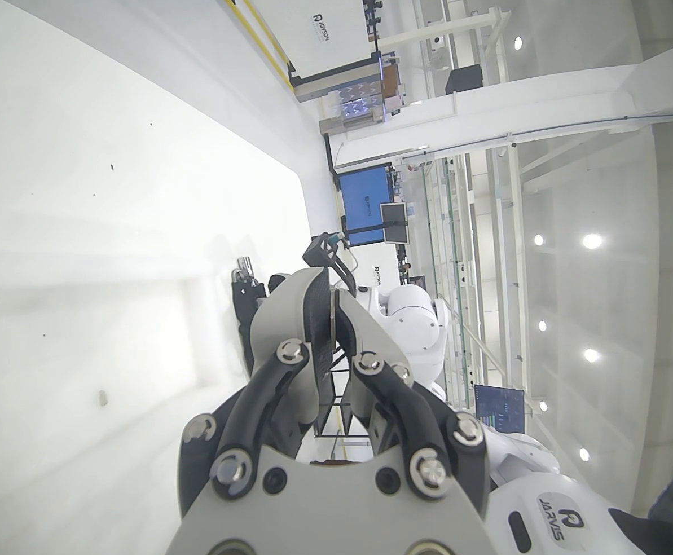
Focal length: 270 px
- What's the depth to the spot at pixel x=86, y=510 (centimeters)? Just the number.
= 17.5
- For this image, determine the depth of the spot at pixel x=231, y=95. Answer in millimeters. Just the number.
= 1882
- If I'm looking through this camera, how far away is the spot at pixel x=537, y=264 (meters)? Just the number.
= 4.375
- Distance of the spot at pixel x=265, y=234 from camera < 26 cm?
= no
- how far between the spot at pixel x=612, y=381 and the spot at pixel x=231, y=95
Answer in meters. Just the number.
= 5.248
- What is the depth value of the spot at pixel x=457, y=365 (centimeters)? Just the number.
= 523.4
